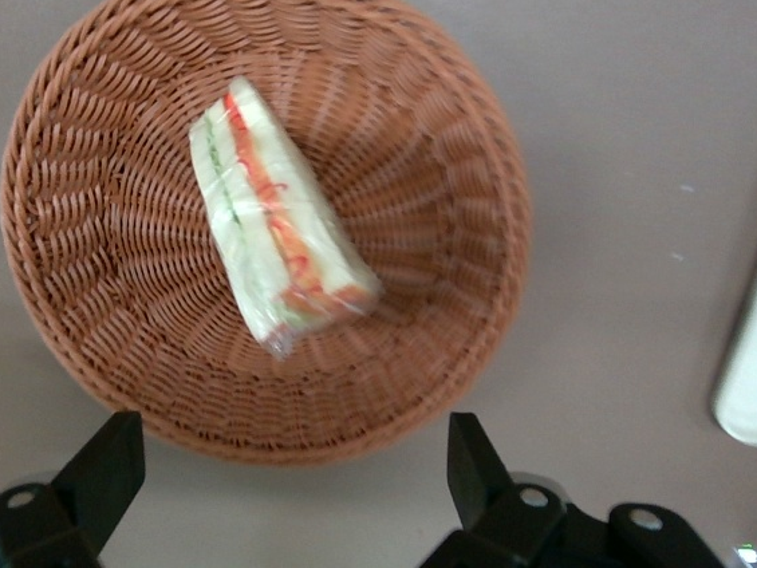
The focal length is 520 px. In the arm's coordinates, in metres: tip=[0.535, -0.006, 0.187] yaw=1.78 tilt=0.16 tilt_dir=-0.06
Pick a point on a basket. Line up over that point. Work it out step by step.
Basket: at (442, 193)
Spot straight below the gripper: (315, 331)
Gap right in the picture: about 0.070 m
Gap up in the picture: about 0.035 m
Picture right, in the arm's axes = (cos(yaw), sin(yaw)) = (cos(1.78), sin(1.78)) = (-0.208, 0.978)
Picture up, in the arm's axes = (-sin(yaw), cos(yaw)) = (-0.978, -0.208)
Move = gap right * picture right + gap up * picture up = 0.070 * (-0.208, 0.978) + 0.035 * (-0.978, -0.208) = (-0.049, 0.061) m
Target = tip + move = (0.535, -0.006) + (-0.049, 0.061) = (0.486, 0.055) m
Length of the move = sqrt((-0.049)^2 + 0.061^2) = 0.078 m
Lined up before the move (within 0.02 m)? 0.078 >= 0.02, so no
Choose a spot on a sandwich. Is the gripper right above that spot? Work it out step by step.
Sandwich: at (275, 233)
Spot straight below the gripper: (315, 331)
Gap right in the picture: about -0.018 m
Gap up in the picture: about 0.037 m
Picture right, in the arm's axes = (cos(yaw), sin(yaw)) = (cos(1.78), sin(1.78)) = (-0.208, 0.978)
Picture up, in the arm's axes = (-sin(yaw), cos(yaw)) = (-0.978, -0.208)
Move = gap right * picture right + gap up * picture up = -0.018 * (-0.208, 0.978) + 0.037 * (-0.978, -0.208) = (-0.032, -0.025) m
Target = tip + move = (0.535, -0.006) + (-0.032, -0.025) = (0.503, -0.031) m
Length of the move = sqrt((-0.032)^2 + (-0.025)^2) = 0.041 m
Lined up (within 0.02 m)? 0.041 >= 0.02, so no
